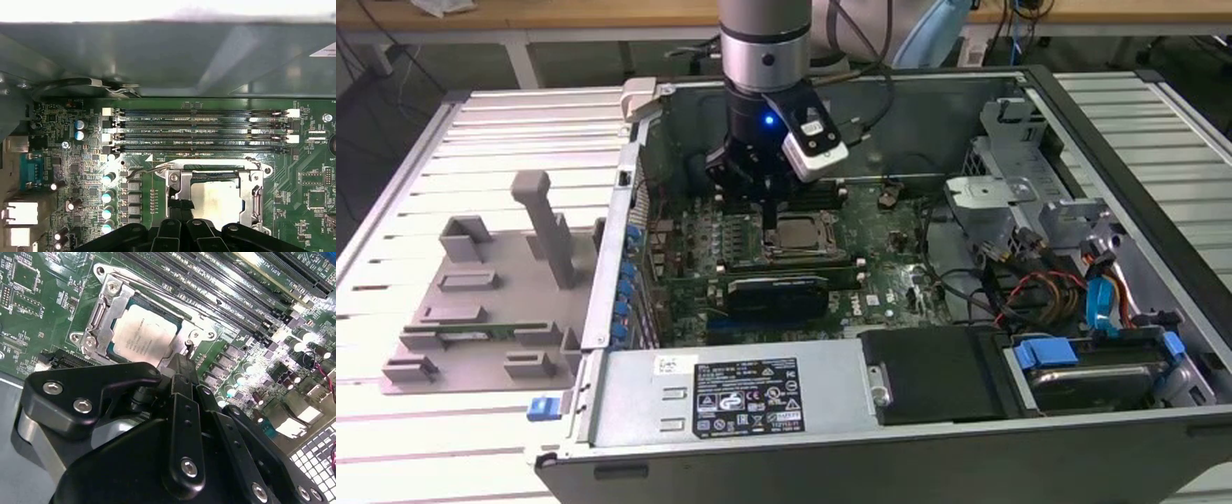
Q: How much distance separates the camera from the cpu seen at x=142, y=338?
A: Approx. 16.2 cm
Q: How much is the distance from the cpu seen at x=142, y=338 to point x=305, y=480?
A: Approx. 13.1 cm
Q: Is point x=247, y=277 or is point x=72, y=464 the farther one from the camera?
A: Point x=247, y=277
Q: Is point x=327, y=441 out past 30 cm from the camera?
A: No
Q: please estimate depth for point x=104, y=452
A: Approx. 6.5 cm
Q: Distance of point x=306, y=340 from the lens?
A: Approx. 16.4 cm
